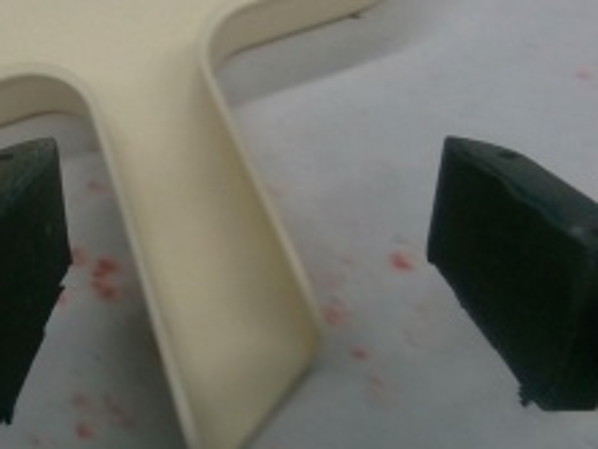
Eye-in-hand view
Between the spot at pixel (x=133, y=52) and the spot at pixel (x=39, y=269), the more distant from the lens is the spot at pixel (x=133, y=52).
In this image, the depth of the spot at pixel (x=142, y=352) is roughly 113 mm.
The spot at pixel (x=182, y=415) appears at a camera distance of 110 mm.
